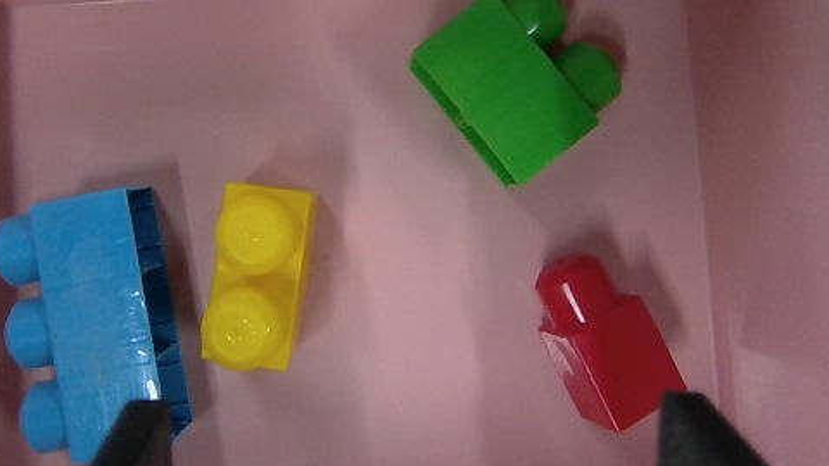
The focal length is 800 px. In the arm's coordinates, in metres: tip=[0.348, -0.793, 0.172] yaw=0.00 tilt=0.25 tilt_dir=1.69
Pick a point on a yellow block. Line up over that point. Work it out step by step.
Yellow block: at (265, 226)
Going straight down, the gripper lands at: (396, 325)
Offset right in the image ≈ -0.044 m
Offset up in the image ≈ 0.039 m
Image right, in the arm's axes = (cos(yaw), sin(yaw)) = (cos(0.00), sin(0.00)) = (1.000, 0.000)
Image up, in the arm's axes = (-sin(yaw), cos(yaw)) = (0.000, 1.000)
Move = offset right × image right + offset up × image up = -0.044 × (1.000, 0.000) + 0.039 × (0.000, 1.000) = (-0.044, 0.039) m
New position = tip + move = (0.348, -0.793) + (-0.044, 0.039) = (0.304, -0.754) m
Distance to move = √((-0.044)² + 0.039²) = 0.059 m
Lined up already (within 0.02 m)? 0.059 ≥ 0.02, so no
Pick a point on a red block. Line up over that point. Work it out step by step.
Red block: at (607, 347)
Going straight down, the gripper lands at: (396, 325)
Offset right in the image ≈ 0.073 m
Offset up in the image ≈ -0.005 m
Image right, in the arm's axes = (cos(yaw), sin(yaw)) = (cos(0.00), sin(0.00)) = (1.000, 0.000)
Image up, in the arm's axes = (-sin(yaw), cos(yaw)) = (0.000, 1.000)
Move = offset right × image right + offset up × image up = 0.073 × (1.000, 0.000) + (-0.005) × (0.000, 1.000) = (0.073, -0.005) m
New position = tip + move = (0.348, -0.793) + (0.073, -0.005) = (0.421, -0.798) m
Distance to move = √(0.073² + (-0.005)²) = 0.073 m
Lined up already (within 0.02 m)? 0.073 ≥ 0.02, so no
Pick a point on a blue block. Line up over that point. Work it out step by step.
Blue block: at (99, 323)
Going straight down, the gripper lands at: (396, 325)
Offset right in the image ≈ -0.108 m
Offset up in the image ≈ 0.006 m
Image right, in the arm's axes = (cos(yaw), sin(yaw)) = (cos(0.00), sin(0.00)) = (1.000, 0.000)
Image up, in the arm's axes = (-sin(yaw), cos(yaw)) = (0.000, 1.000)
Move = offset right × image right + offset up × image up = -0.108 × (1.000, 0.000) + 0.006 × (0.000, 1.000) = (-0.108, 0.006) m
New position = tip + move = (0.348, -0.793) + (-0.108, 0.006) = (0.240, -0.787) m
Distance to move = √((-0.108)² + 0.006²) = 0.108 m
Lined up already (within 0.02 m)? 0.108 ≥ 0.02, so no
